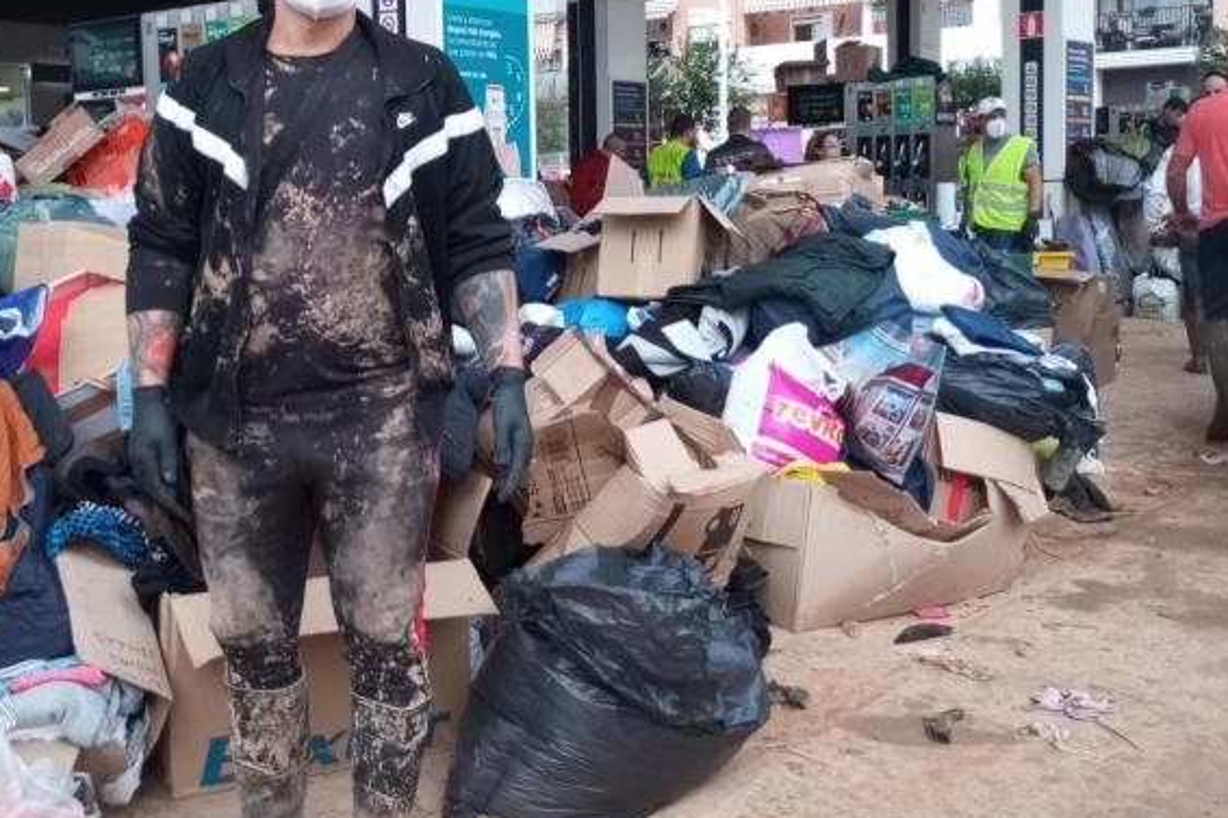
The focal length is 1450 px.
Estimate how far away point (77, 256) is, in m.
4.426
